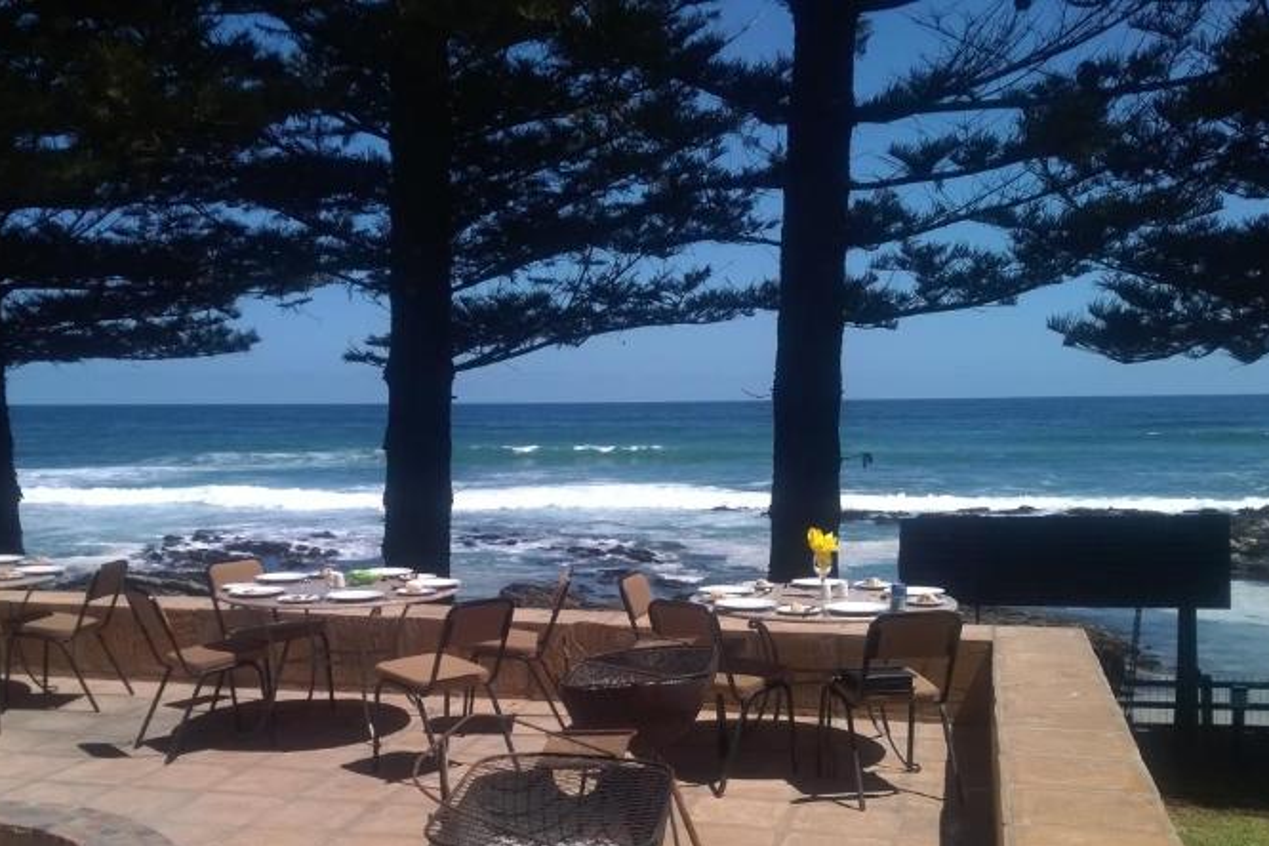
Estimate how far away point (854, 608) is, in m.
4.727
